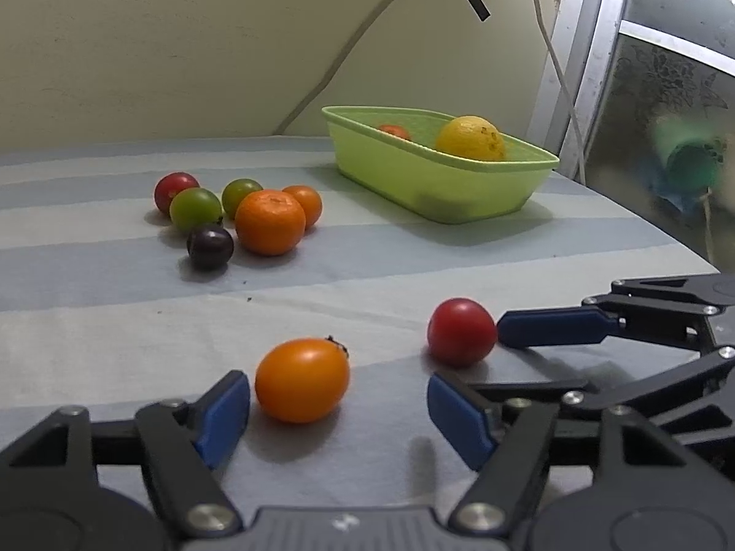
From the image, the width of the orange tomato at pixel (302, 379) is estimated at 3.3 cm.
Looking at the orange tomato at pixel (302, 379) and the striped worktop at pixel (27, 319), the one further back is the striped worktop.
